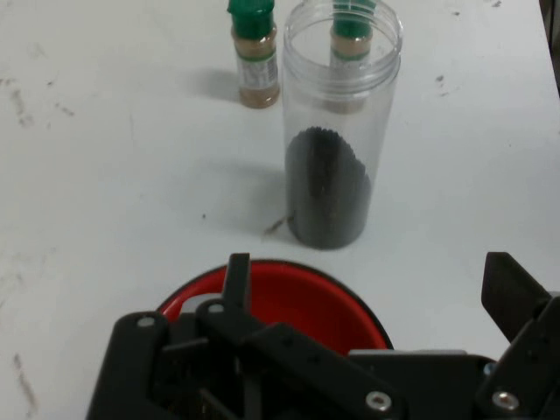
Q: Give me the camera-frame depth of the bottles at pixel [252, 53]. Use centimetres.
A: ~43.6 cm.
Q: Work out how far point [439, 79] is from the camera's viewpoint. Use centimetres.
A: ~50.0 cm.
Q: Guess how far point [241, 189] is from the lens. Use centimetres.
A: ~43.9 cm.
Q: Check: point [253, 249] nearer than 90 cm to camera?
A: Yes.
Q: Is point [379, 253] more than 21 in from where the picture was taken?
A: No.
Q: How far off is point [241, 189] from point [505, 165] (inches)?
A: ~8.6 in.
